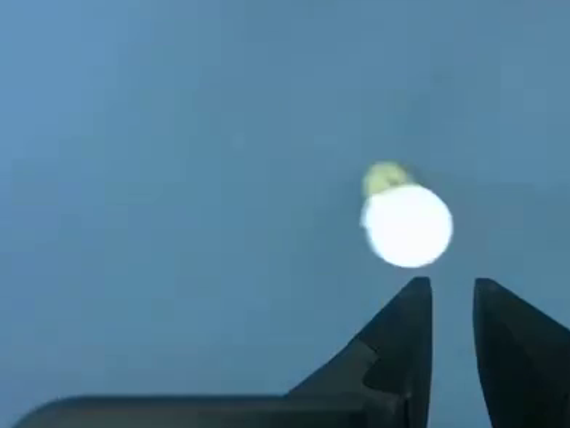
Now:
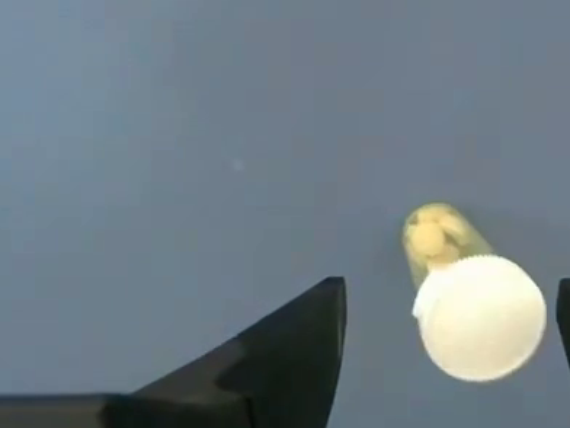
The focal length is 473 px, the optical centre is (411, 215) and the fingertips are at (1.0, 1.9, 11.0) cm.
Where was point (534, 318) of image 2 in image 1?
[442, 227]
